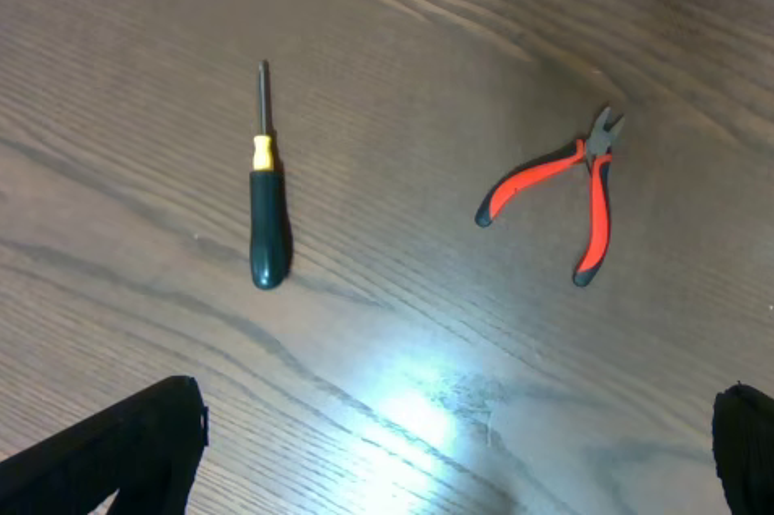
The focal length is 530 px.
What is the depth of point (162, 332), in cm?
35.9
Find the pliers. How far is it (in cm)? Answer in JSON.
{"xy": [588, 151], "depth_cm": 32.8}
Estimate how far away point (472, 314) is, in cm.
33.8
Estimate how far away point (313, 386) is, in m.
0.347
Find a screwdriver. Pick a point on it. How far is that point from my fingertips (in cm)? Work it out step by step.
Where the fingertips would meet: pixel (455, 410), depth: about 9.5 cm
Screwdriver: pixel (271, 230), depth: about 33.7 cm
Ahead = object depth - fingertip depth = 33.7 - 9.5 = 24.2 cm
Right of the fingertips: about -12.0 cm
Down from the fingertips: about -3.0 cm
Straight-line distance = sqrt(ahead^2 + right^2 + down^2) = sqrt(24.2^2 + (-12.0)^2 + (-3.0)^2) = 27.2 cm
